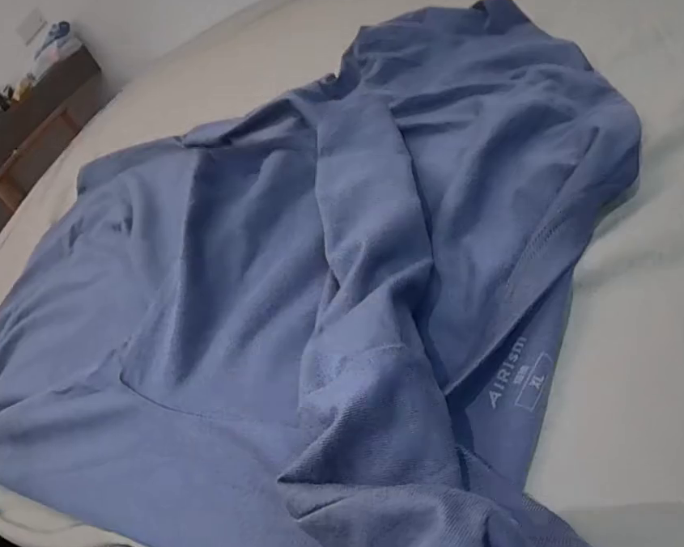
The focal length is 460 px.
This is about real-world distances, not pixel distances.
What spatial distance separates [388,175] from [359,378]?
0.117m

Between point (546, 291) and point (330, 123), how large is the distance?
181mm

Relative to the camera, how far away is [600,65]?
279mm

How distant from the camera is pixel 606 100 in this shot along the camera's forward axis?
0.234 meters

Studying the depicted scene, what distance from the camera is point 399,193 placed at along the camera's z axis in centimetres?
21.0

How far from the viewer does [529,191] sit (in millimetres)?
197

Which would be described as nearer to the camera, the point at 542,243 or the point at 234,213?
the point at 542,243

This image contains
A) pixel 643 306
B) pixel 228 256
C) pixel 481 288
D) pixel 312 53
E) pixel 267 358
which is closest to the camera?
pixel 643 306

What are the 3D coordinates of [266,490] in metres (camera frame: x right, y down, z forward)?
(-0.031, 0.076, 0.155)

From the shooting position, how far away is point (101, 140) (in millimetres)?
909

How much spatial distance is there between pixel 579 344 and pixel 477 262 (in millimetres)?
54

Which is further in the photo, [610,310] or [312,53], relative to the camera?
[312,53]

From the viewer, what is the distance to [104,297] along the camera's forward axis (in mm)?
331

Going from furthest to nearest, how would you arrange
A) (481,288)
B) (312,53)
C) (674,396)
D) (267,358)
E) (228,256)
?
(312,53)
(228,256)
(267,358)
(481,288)
(674,396)

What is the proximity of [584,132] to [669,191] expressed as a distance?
0.055 metres

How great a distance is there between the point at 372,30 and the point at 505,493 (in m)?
0.374

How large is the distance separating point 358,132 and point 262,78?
1.146ft

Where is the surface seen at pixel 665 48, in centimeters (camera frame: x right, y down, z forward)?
(22.2, -19.3, 27.4)

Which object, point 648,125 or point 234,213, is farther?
point 234,213

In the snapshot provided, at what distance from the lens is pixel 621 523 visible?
10.4 cm

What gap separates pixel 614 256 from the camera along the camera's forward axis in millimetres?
163

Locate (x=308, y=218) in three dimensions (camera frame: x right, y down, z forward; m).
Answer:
(-0.018, -0.029, 0.251)

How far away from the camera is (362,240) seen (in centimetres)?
19.2
